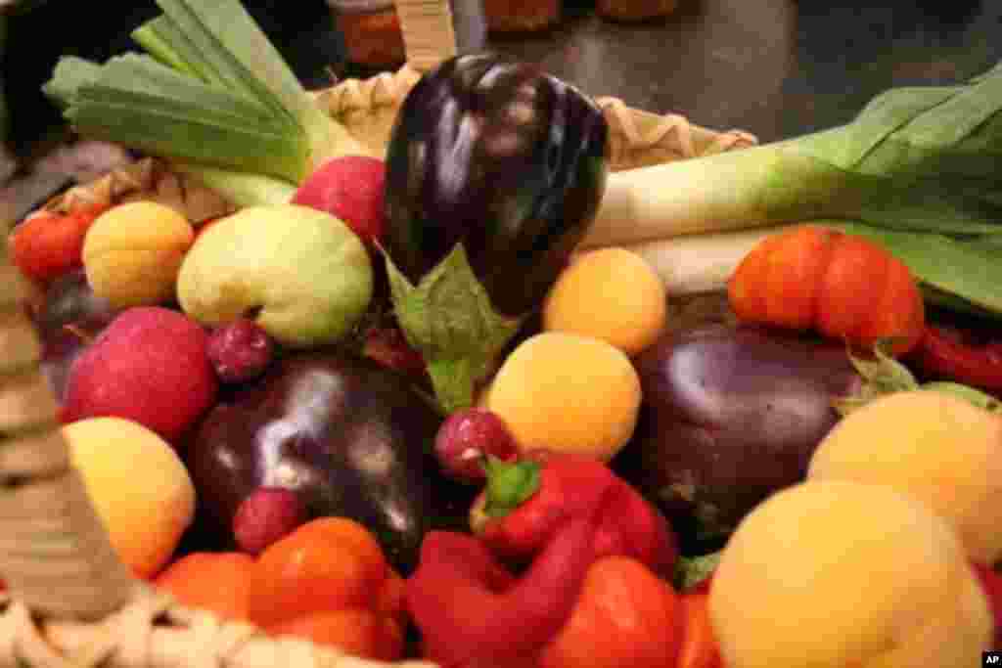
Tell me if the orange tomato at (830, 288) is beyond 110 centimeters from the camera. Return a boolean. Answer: False
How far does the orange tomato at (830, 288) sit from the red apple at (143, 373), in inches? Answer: 9.4 inches
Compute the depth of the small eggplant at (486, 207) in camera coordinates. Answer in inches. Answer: 20.5 inches
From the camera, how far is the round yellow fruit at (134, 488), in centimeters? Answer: 46.3 centimeters
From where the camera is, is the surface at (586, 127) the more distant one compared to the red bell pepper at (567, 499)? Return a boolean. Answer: True
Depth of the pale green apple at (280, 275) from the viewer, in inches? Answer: 20.9 inches
